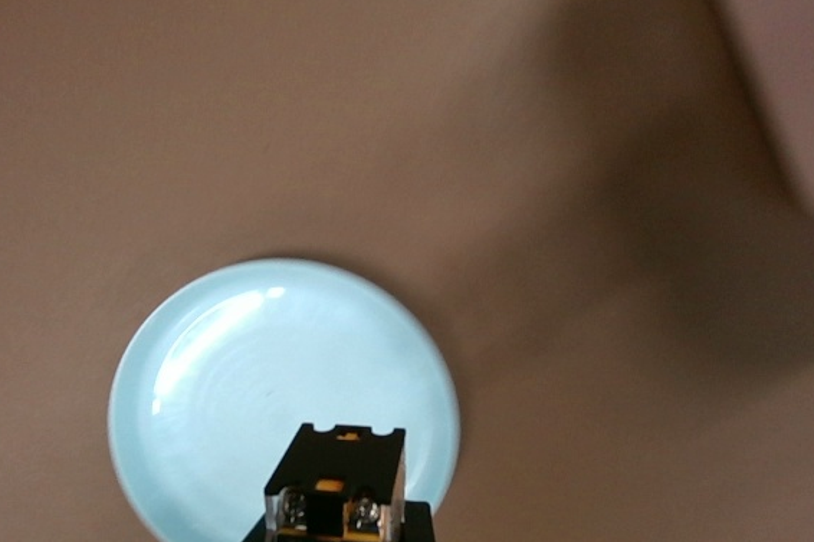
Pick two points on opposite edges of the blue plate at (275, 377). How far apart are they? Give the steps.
Actual size ≈ 18.5 cm
Opposite edges: (108, 435), (445, 365)
Size in pixels = sqrt((445 - 108)^2 + (435 - 365)^2) = 344 px
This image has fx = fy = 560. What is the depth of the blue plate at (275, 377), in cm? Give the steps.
Depth = focal length * actual size / size in pixels = 560 * 18.5 / 344 = 30.1 cm
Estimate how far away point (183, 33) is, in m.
0.276
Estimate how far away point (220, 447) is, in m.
0.313
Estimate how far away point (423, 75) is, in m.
0.281
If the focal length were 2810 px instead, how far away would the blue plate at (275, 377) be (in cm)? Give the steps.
Depth = focal length * actual size / size in pixels = 2810 * 18.5 / 344 = 151.1 cm
